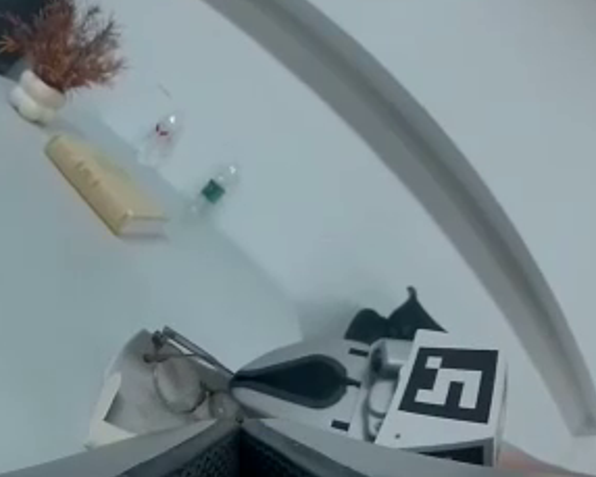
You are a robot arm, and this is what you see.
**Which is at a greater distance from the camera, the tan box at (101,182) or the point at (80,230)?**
The tan box at (101,182)

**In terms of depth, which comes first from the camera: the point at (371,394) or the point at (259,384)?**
The point at (371,394)

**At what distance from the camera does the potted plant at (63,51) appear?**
42.1 centimetres

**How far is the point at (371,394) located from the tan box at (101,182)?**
46.3 centimetres

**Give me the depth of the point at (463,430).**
14.2 centimetres

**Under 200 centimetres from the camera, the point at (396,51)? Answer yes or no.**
Yes

